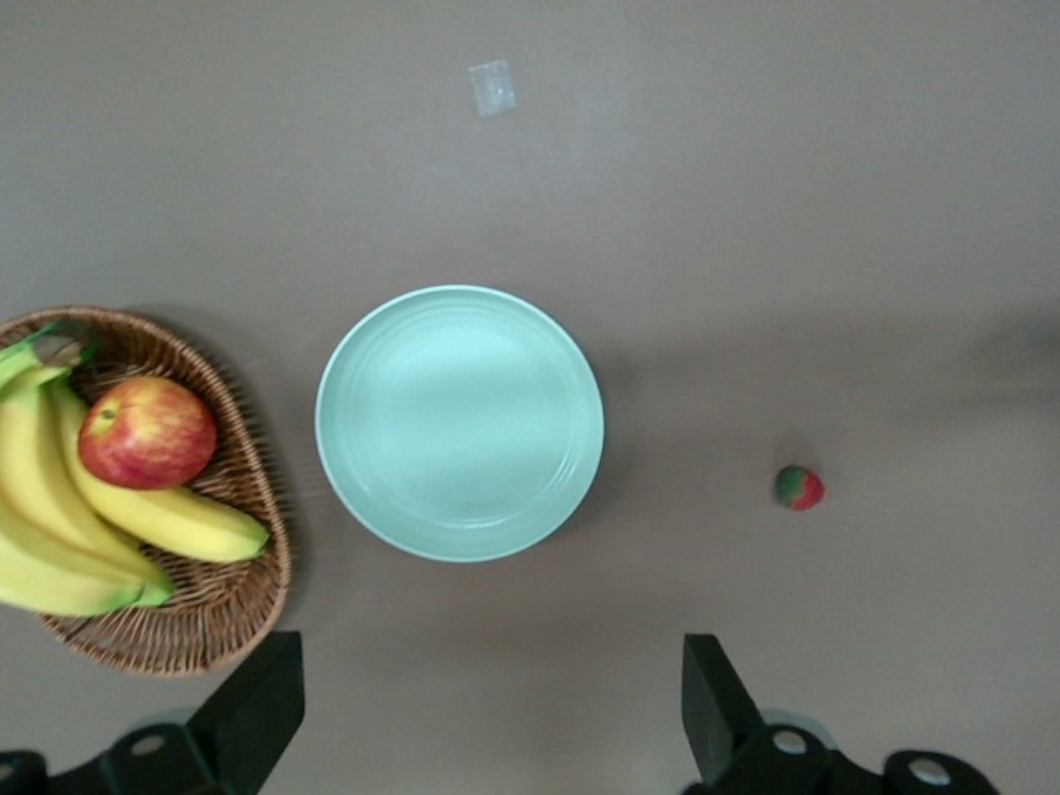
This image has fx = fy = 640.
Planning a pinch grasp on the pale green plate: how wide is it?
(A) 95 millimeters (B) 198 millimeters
(B) 198 millimeters
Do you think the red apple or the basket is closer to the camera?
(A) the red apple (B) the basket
(A) the red apple
